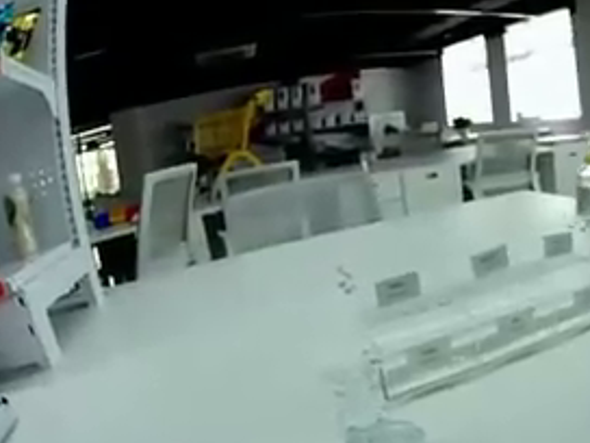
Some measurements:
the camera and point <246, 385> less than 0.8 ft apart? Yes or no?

no

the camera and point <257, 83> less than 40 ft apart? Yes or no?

yes

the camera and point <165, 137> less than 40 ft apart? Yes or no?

yes

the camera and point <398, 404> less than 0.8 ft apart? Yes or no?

no

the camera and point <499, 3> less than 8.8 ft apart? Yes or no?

no

